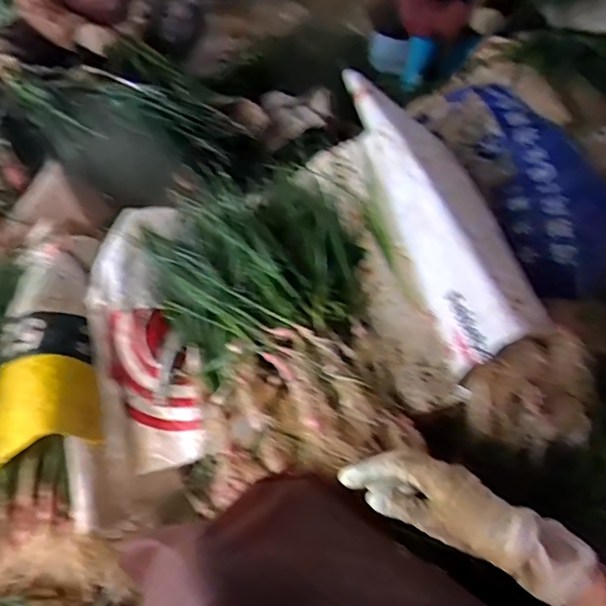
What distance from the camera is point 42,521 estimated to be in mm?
723

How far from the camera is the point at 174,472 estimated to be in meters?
0.76

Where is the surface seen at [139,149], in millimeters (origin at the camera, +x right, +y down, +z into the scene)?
(-432, -405, 1382)

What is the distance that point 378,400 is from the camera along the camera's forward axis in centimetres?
72.7

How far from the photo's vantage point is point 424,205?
765mm

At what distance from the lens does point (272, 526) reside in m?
0.54

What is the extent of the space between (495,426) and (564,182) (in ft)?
1.35

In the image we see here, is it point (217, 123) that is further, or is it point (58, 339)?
point (217, 123)

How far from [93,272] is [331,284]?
0.43 m

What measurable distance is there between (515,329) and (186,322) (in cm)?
49.2

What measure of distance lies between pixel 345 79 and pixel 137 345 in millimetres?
578

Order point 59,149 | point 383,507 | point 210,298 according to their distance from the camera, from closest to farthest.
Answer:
point 383,507 < point 210,298 < point 59,149

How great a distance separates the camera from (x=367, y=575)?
1.742 ft

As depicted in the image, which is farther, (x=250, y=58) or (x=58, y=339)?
(x=250, y=58)

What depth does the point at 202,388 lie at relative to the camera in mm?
781

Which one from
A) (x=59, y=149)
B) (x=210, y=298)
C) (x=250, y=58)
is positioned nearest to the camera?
(x=210, y=298)

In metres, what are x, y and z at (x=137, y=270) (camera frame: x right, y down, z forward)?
(-0.292, -0.057, 0.919)

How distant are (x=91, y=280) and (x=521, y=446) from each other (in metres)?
0.76

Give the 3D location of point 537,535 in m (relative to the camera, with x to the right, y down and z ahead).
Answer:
(0.190, 0.189, 0.421)

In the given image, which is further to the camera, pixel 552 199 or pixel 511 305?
pixel 552 199

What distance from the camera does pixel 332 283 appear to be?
83.7cm

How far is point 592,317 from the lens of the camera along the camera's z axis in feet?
2.72

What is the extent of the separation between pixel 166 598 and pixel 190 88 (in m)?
1.50
